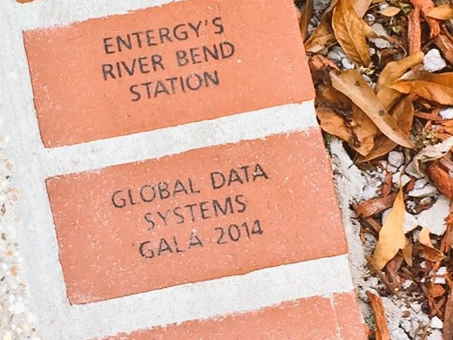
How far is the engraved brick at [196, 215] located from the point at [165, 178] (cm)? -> approx 3.4 cm
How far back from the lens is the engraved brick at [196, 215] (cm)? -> The depth is 77.1 cm.
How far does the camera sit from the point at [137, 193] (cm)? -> The point at [137, 193] sits about 76.9 cm away.
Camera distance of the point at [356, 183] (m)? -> Approximately 0.851 m.
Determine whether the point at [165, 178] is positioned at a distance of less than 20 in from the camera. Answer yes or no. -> no
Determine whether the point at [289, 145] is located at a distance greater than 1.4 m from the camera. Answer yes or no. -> no
